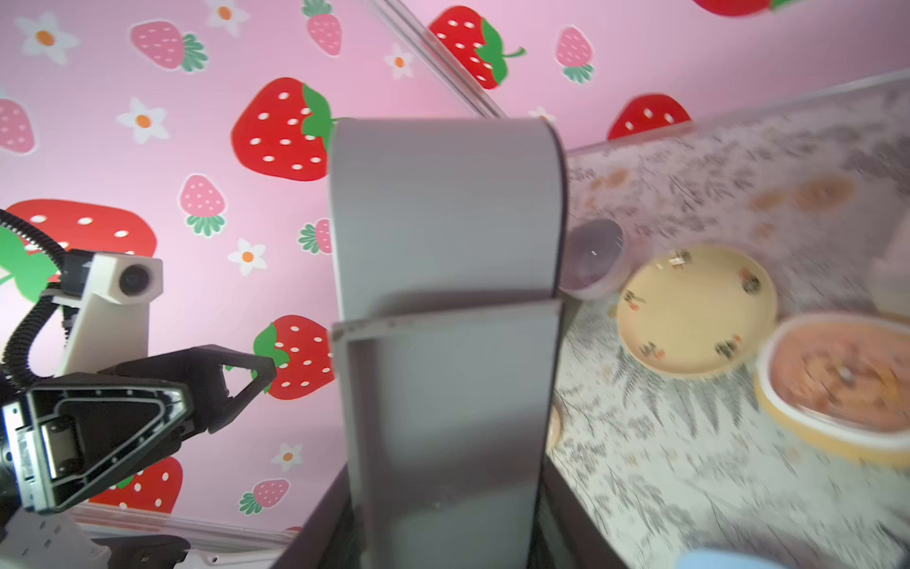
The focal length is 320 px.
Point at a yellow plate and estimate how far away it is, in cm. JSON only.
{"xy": [696, 313], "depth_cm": 36.1}
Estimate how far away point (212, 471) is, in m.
0.63
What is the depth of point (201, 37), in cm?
52.1
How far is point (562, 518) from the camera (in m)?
0.07
